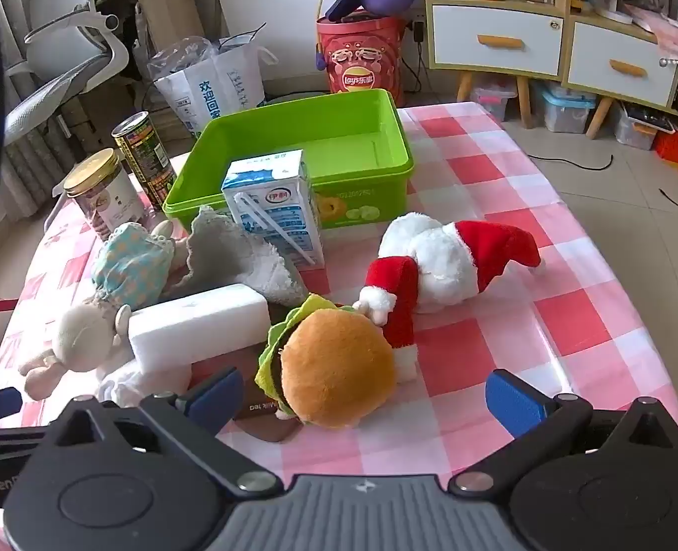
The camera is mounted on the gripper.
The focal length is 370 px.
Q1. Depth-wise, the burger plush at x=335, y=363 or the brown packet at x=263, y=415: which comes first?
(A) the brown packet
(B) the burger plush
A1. B

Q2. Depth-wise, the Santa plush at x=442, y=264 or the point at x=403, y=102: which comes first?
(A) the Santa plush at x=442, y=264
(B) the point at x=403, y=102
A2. A

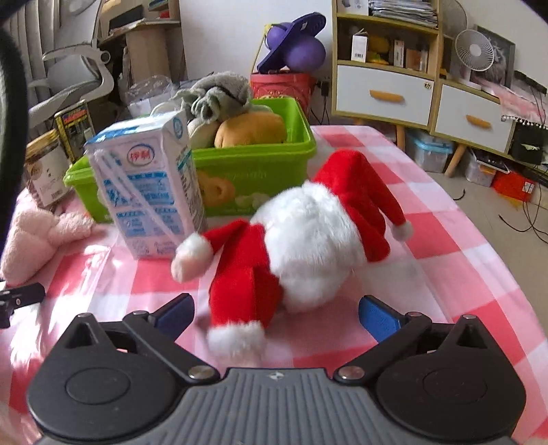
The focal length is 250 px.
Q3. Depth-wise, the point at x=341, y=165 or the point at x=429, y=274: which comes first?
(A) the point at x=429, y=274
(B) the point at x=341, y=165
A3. B

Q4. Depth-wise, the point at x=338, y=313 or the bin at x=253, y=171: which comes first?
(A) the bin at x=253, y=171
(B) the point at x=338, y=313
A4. B

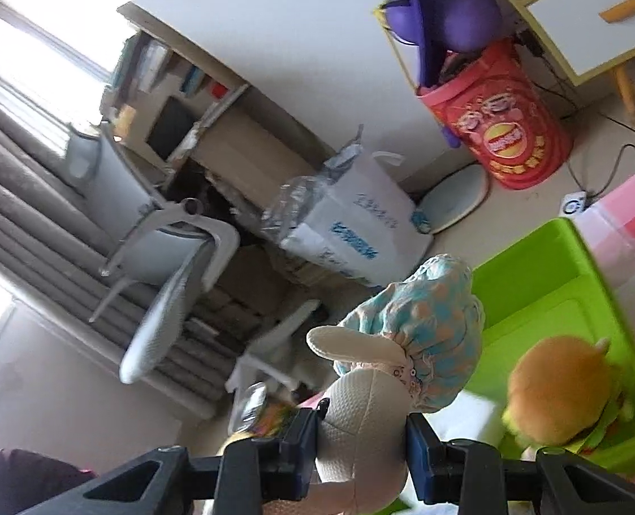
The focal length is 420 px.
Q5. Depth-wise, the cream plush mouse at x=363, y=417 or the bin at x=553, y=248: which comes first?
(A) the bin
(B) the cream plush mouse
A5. B

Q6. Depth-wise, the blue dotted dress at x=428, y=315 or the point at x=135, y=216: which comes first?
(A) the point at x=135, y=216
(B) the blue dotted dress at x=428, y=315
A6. B

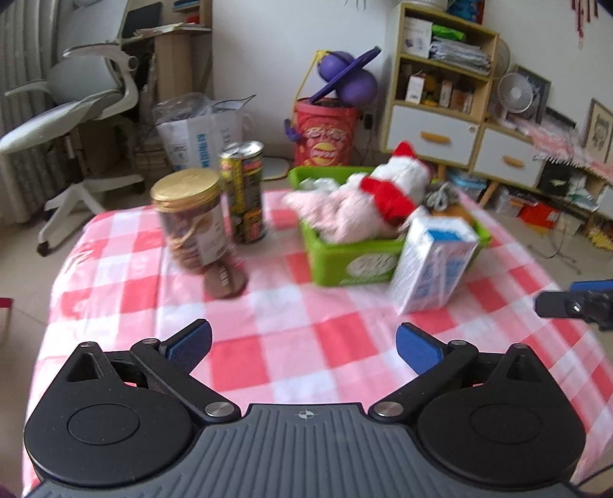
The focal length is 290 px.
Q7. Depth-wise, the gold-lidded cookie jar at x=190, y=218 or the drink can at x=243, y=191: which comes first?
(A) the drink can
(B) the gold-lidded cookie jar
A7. B

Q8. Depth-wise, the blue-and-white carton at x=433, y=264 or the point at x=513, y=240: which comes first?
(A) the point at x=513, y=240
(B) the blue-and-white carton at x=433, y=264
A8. B

